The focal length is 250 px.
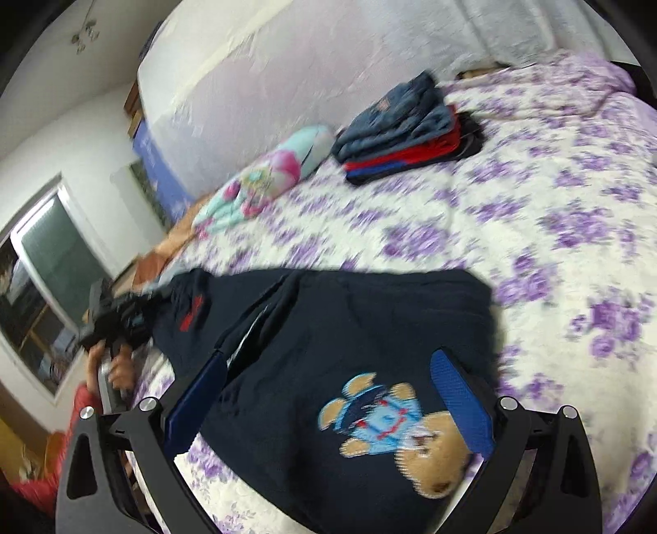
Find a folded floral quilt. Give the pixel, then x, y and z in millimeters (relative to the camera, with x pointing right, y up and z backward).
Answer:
(267, 177), at (-150, 248, -564)

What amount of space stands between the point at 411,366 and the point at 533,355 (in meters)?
0.067

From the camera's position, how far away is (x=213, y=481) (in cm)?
11.2

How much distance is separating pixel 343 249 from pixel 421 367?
0.570 ft

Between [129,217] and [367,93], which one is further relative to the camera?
[129,217]

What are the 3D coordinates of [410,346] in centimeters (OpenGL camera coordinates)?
(4.1, -3.4, -12.2)

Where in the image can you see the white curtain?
[288,62]

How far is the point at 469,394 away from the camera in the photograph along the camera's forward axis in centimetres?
7.2

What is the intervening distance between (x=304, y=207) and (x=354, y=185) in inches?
4.11

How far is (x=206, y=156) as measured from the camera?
3.233 ft

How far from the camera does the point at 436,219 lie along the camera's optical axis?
22.8cm

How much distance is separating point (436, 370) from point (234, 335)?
149 millimetres

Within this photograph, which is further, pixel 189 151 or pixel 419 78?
pixel 189 151

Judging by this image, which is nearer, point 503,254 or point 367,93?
point 503,254

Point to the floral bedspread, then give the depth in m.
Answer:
(534,206), 0.165 m

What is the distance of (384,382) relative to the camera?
11.5cm

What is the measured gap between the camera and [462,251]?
180 millimetres

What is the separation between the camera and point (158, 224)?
156.9 centimetres

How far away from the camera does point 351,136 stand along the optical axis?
390mm

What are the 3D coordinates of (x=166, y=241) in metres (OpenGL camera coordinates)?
(-0.606, 0.144, -0.793)
